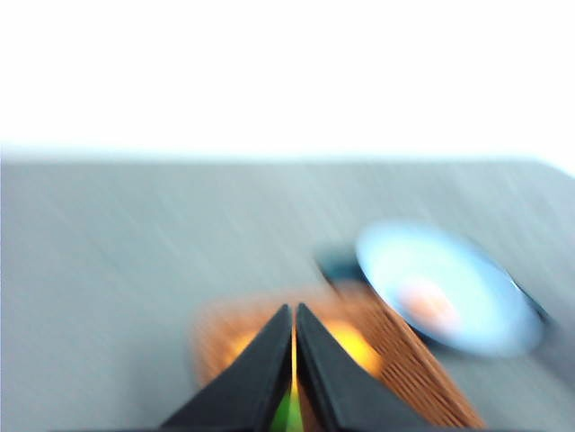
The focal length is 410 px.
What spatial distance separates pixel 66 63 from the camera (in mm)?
632

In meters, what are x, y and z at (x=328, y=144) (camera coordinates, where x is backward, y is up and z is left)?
(-0.886, 0.154, -0.064)

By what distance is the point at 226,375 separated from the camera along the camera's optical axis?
8.4cm

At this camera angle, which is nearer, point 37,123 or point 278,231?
point 278,231

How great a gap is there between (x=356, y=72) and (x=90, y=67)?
478mm

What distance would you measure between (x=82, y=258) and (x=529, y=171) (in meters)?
0.98

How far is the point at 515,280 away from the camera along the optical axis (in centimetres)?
60.5

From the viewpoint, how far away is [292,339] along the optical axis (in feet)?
0.34

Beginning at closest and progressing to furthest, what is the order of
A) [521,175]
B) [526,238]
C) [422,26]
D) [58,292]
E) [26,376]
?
1. [26,376]
2. [58,292]
3. [526,238]
4. [422,26]
5. [521,175]

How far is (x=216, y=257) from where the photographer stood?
0.54 m

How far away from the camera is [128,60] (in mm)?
661

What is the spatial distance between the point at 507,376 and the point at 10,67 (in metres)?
0.79

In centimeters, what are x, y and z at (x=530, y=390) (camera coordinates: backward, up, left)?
(-43.7, -18.6, -24.7)

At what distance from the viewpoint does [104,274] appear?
477mm

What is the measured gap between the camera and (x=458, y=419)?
0.33 metres

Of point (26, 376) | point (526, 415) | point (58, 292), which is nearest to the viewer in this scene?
point (26, 376)

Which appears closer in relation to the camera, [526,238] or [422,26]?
[526,238]

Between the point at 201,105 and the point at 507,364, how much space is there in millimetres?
620

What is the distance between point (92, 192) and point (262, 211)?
0.26 meters

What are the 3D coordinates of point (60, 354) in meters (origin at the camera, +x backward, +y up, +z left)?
(-0.380, -0.128, 0.221)

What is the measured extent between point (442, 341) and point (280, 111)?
52.5 centimetres

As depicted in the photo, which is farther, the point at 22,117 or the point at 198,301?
the point at 22,117

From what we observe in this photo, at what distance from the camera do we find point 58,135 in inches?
27.21
